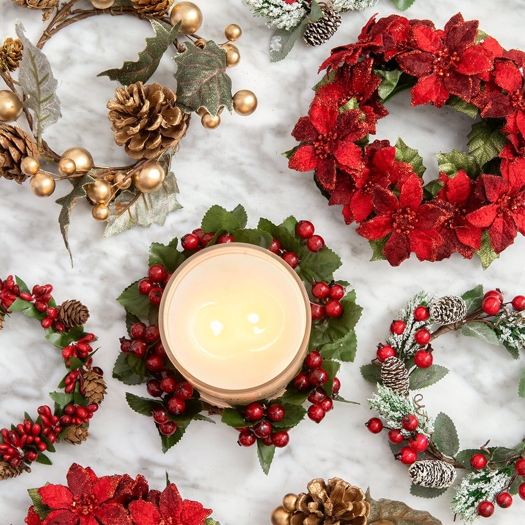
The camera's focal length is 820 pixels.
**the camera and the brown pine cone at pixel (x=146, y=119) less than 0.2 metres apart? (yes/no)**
No

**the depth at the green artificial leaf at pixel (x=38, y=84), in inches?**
20.5 inches

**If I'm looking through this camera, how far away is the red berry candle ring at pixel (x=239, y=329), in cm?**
50.7 centimetres

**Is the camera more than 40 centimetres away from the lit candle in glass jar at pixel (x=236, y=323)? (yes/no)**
Yes

